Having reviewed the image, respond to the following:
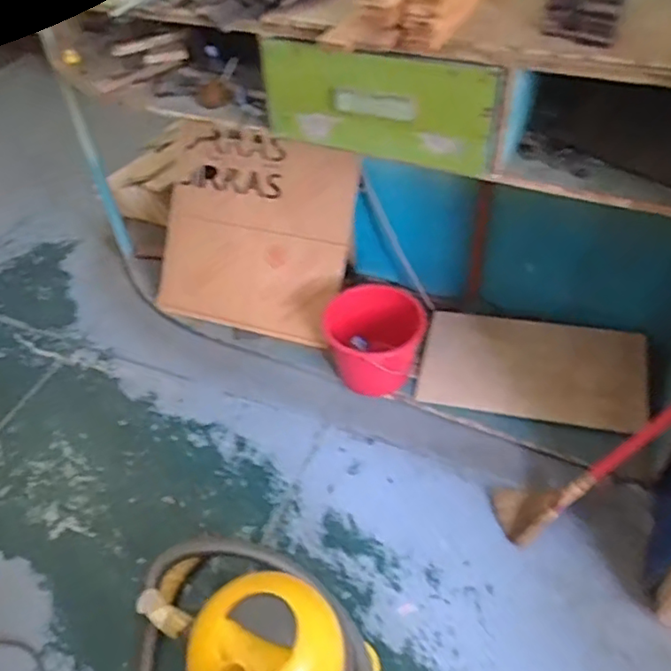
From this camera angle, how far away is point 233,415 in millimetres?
1790

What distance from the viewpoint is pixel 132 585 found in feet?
4.776

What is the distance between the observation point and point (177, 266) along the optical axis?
2.031m

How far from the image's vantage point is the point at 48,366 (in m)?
1.974

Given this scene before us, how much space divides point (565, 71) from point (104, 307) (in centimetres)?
166.4

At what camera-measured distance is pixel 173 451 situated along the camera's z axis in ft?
5.652

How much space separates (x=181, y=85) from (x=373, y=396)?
0.944 m

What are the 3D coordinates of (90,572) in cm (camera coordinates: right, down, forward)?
(-59.7, 57.8, 148.7)

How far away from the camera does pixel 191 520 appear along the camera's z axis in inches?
61.95

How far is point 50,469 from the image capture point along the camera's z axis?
1701mm

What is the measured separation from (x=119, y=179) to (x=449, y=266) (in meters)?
1.439

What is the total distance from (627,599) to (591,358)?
597 millimetres

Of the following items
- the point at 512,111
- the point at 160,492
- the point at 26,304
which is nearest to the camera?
the point at 512,111

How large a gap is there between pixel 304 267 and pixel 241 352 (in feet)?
1.142

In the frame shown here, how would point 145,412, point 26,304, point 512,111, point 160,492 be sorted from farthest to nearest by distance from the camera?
point 26,304
point 145,412
point 160,492
point 512,111

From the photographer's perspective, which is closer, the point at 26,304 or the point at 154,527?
the point at 154,527

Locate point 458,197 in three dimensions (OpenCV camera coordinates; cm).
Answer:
(34.2, -38.1, 168.6)

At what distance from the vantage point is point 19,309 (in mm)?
2185

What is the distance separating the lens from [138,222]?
7.810ft

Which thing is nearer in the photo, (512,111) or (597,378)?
(512,111)

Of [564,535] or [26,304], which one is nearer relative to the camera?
[564,535]

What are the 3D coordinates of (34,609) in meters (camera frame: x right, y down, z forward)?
(-0.707, 0.643, 1.429)

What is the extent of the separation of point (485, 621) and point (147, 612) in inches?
29.08
